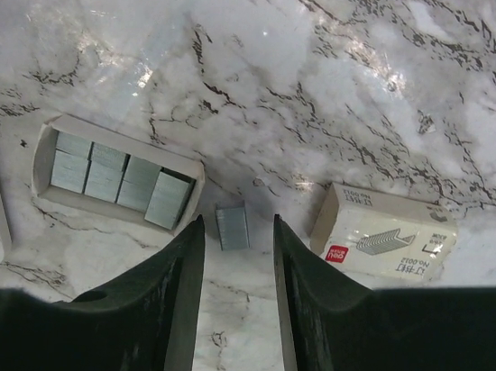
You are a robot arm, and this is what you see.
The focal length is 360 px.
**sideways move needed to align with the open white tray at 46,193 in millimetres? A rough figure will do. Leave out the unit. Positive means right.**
-75

